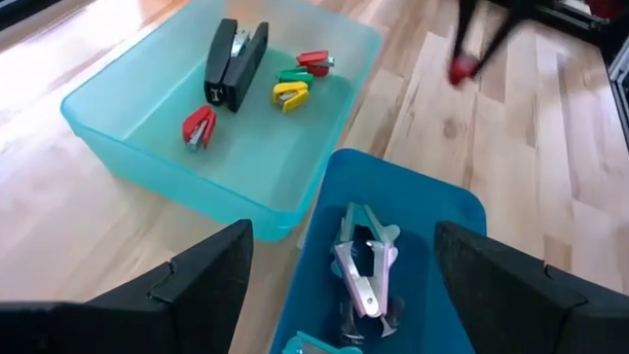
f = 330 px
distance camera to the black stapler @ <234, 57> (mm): 354
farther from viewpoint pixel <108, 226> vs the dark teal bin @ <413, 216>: dark teal bin @ <413, 216>
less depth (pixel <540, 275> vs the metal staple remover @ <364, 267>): pixel <540, 275>
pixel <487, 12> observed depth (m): 0.56
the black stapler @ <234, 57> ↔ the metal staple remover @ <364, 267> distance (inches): 10
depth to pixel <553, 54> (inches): 23
